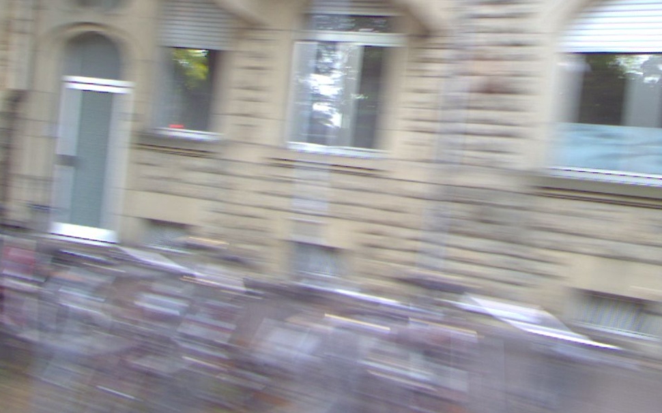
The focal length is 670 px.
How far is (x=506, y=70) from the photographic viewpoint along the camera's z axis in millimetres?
7204

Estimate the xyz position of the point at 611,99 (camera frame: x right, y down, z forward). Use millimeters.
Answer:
(3964, -1462, 9162)

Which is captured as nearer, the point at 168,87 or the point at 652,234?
the point at 652,234

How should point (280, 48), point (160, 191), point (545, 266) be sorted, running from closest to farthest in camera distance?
point (545, 266), point (280, 48), point (160, 191)

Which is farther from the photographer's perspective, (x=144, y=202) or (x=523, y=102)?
(x=144, y=202)

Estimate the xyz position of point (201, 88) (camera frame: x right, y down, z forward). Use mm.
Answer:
(-1847, -1646, 10139)

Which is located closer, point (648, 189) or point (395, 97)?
point (648, 189)

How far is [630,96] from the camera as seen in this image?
10029 millimetres

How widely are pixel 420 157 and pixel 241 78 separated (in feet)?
8.66

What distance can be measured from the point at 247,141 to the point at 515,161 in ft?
11.7

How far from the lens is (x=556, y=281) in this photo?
22.1ft

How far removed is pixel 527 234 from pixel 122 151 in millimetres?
5717

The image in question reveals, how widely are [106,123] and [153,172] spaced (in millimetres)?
1235

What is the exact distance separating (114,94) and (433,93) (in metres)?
4.77

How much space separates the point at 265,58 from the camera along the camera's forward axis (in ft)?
29.0

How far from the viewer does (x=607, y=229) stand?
6448 mm

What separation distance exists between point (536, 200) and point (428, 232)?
142cm

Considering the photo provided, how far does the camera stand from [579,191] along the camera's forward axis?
657 cm

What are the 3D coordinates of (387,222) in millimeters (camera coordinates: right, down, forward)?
(695, 181, 8001)

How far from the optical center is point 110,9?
33.1 feet

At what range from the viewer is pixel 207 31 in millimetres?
9469

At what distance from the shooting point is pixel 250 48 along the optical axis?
8902mm

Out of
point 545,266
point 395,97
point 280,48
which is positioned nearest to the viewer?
point 545,266
